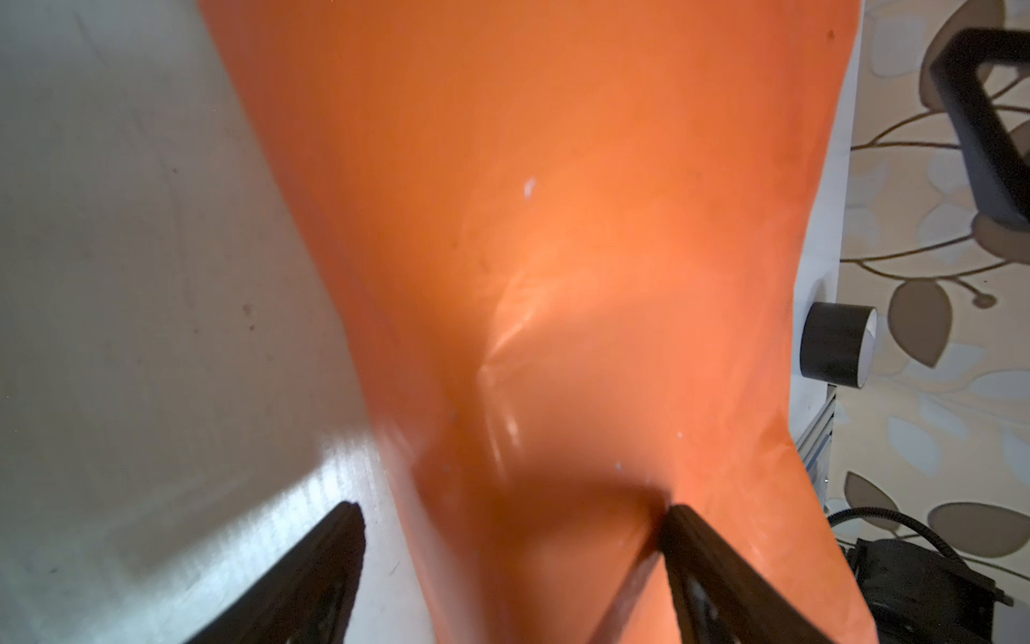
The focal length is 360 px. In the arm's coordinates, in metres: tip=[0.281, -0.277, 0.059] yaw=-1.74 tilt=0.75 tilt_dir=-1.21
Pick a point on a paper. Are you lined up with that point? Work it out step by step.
Paper: pixel (557, 223)
Going straight down, the gripper lands at: (427, 457)
Error right in the picture ≈ -0.016 m, ignoring height (the point only appears right of the landing spot because of the viewpoint)
Error up in the picture ≈ 0.068 m
Picture right, in the arm's axes = (cos(yaw), sin(yaw)) = (cos(-1.74), sin(-1.74)) = (-0.168, -0.986)
Picture up, in the arm's axes = (-sin(yaw), cos(yaw)) = (0.986, -0.168)
Move = error right · picture right + error up · picture up = -0.016 · (-0.168, -0.986) + 0.068 · (0.986, -0.168) = (0.070, 0.004) m
New position = tip + move = (0.281, -0.277) + (0.070, 0.004) = (0.351, -0.273) m
Length of the move = √(0.070² + 0.004²) = 0.070 m
Lined up (within 0.02 m)? 0.070 ≥ 0.02, so no
